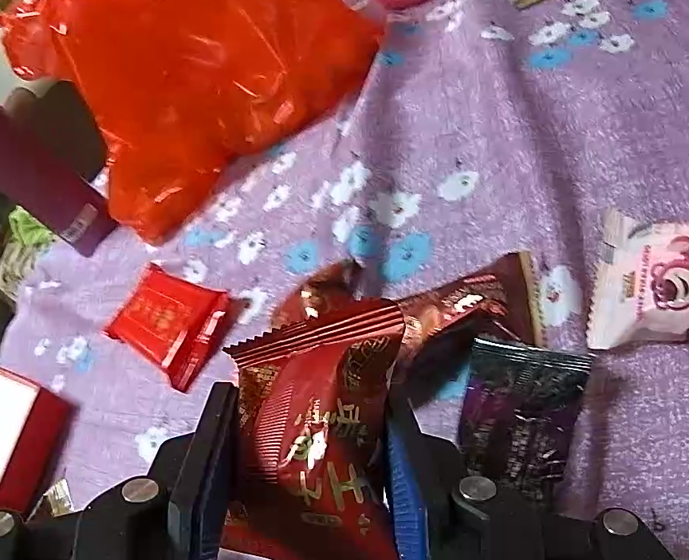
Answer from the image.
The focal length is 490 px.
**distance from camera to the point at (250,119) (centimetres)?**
33.0

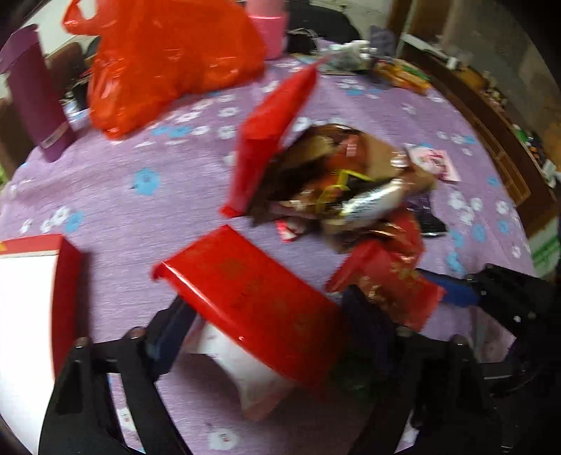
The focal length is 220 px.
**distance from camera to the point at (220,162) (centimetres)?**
17.7

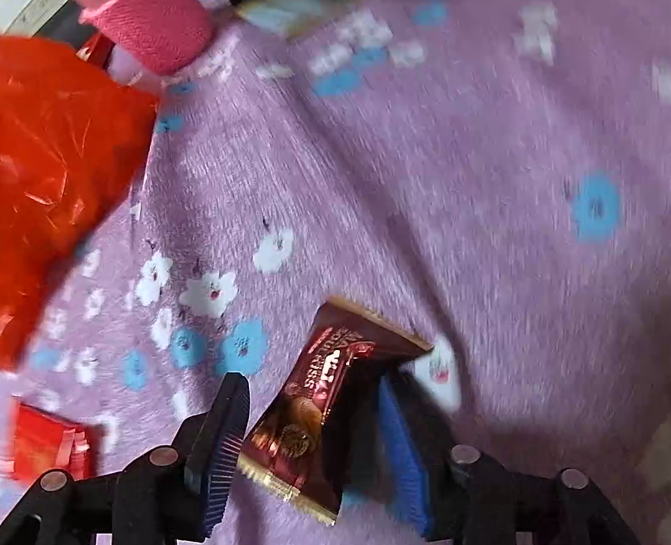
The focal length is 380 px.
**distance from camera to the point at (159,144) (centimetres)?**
21.0

